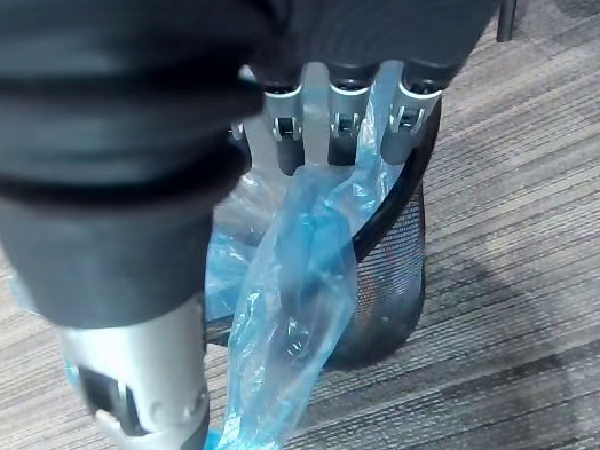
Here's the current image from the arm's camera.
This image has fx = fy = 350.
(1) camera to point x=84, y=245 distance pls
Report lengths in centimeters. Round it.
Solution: About 7 cm.
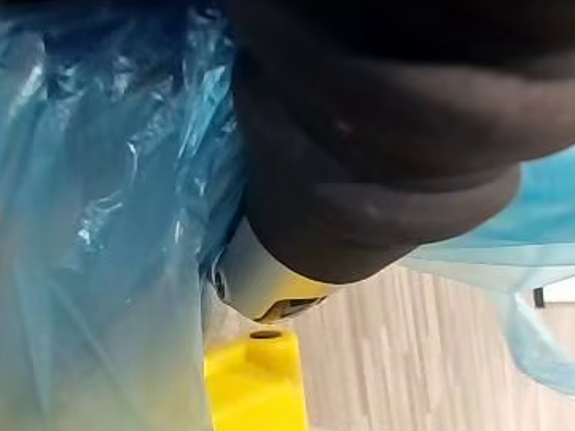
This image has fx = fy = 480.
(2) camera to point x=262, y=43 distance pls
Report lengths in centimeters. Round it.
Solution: About 7 cm.
